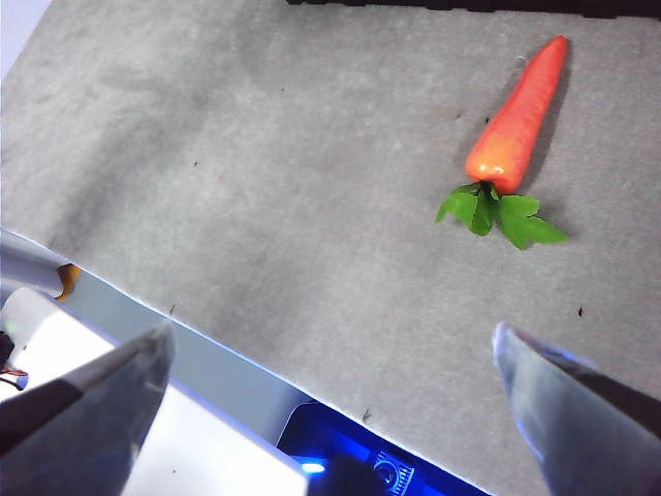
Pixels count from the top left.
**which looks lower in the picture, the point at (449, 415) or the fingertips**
the point at (449, 415)

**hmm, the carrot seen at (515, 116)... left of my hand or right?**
right

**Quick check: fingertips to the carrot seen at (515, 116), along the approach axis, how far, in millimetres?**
230

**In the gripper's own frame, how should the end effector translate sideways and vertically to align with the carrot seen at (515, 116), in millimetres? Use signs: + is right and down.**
[127, -38]

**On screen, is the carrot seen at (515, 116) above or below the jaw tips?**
above

